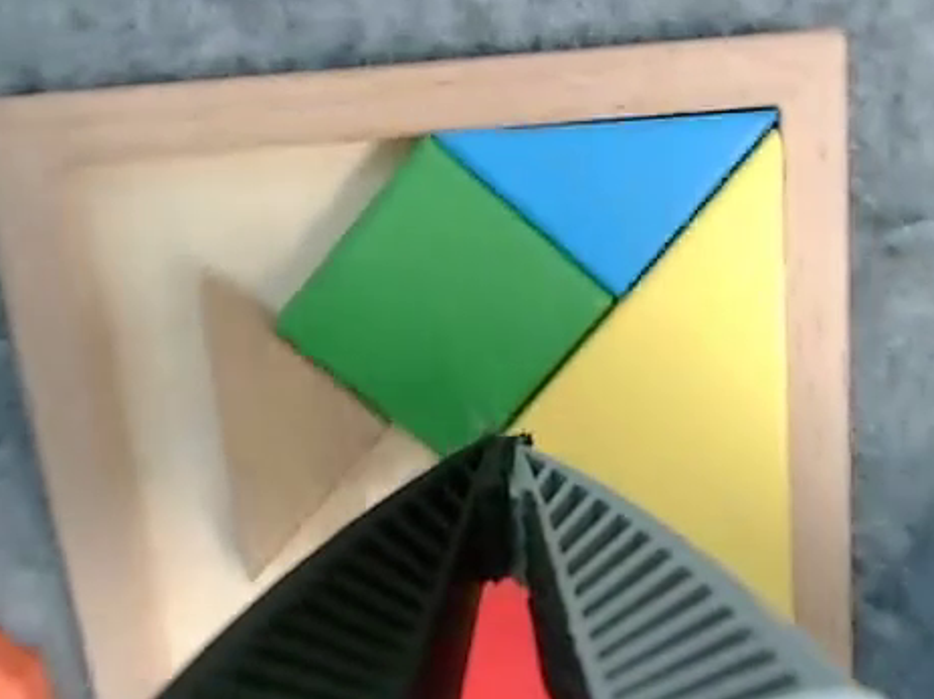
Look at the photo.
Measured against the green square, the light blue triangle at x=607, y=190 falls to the right in the image.
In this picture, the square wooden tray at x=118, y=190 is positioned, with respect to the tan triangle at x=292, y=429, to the left.
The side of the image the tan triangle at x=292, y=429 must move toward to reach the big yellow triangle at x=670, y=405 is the right.
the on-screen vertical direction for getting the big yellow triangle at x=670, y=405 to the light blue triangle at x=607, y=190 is up
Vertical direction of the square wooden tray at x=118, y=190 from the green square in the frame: up
